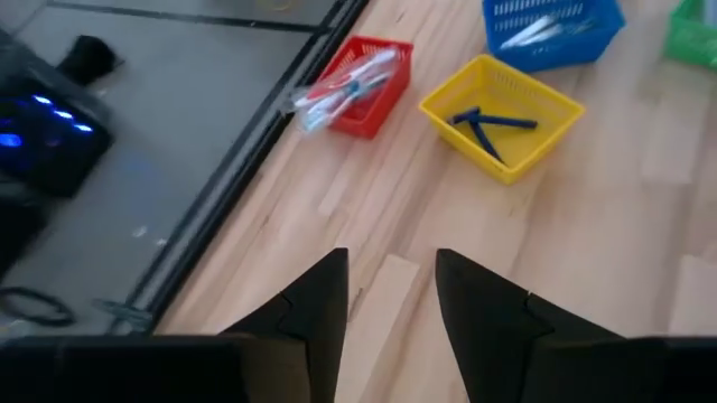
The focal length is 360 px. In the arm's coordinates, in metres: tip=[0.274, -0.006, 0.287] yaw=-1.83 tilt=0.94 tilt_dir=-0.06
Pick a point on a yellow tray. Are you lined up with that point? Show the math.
Yellow tray: pixel (489, 85)
Spot straight below the gripper: (453, 380)
Error right in the picture ≈ 0.094 m
Error up in the picture ≈ 0.348 m
Picture right, in the arm's axes = (cos(yaw), sin(yaw)) = (cos(-1.83), sin(-1.83)) = (-0.256, -0.967)
Picture up, in the arm's axes = (-sin(yaw), cos(yaw)) = (0.967, -0.256)
Move = error right × picture right + error up × picture up = 0.094 × (-0.256, -0.967) + 0.348 × (0.967, -0.256) = (0.312, -0.180) m
Goal = tip + move = (0.274, -0.006) + (0.312, -0.180) = (0.586, -0.186) m
Length of the move = √(0.312² + (-0.180)²) = 0.360 m
Lined up (within 0.02 m)? 0.360 ≥ 0.02, so no
